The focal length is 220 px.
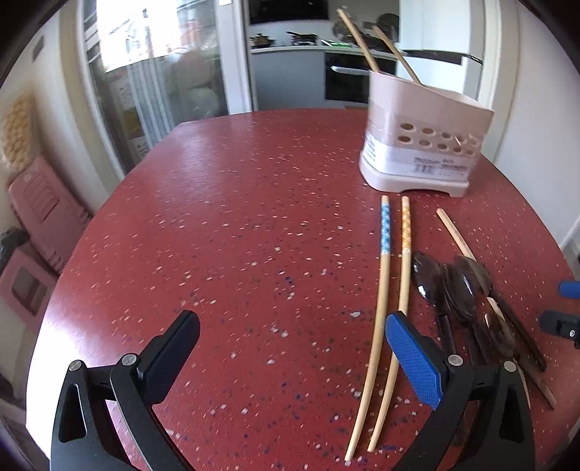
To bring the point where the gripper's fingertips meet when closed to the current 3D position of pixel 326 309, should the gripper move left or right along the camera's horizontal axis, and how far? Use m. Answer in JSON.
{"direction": "right", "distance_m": 0.024}

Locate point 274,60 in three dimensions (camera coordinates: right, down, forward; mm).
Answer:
(-151, -1564, 1383)

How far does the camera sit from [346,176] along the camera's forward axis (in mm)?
262

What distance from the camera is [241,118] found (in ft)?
1.502

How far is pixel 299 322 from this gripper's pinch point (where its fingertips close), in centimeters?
2.4

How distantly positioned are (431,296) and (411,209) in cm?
10.8

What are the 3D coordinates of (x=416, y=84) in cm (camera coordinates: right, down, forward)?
(11.2, -14.7, 13.9)

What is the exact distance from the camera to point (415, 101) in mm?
153

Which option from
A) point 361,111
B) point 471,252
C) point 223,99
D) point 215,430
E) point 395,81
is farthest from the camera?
point 223,99

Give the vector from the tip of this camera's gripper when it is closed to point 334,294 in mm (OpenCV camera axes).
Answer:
(31, -1, 30)

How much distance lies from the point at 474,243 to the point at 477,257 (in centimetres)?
2.1

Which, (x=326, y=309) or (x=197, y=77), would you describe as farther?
(x=197, y=77)

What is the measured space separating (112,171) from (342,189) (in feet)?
3.468

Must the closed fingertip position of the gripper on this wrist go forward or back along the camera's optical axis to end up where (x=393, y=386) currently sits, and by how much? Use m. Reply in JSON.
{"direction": "back", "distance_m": 0.020}

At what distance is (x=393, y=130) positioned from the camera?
0.185 metres

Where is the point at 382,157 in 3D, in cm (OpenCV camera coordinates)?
(9.8, -9.8, 21.6)

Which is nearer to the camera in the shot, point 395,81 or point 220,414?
point 220,414

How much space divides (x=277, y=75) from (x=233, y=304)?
6.614 feet

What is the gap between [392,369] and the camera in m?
0.118

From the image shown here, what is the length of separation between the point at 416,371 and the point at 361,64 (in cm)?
203.4

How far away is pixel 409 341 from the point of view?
8.2cm

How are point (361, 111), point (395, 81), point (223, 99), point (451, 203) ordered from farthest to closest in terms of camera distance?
point (223, 99) > point (361, 111) > point (451, 203) > point (395, 81)

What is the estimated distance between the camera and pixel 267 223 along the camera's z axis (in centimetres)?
21.2

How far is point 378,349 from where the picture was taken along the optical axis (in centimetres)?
12.7

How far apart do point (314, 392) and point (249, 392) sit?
1.56 inches

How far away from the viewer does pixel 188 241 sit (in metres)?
0.202

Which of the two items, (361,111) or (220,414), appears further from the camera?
(361,111)
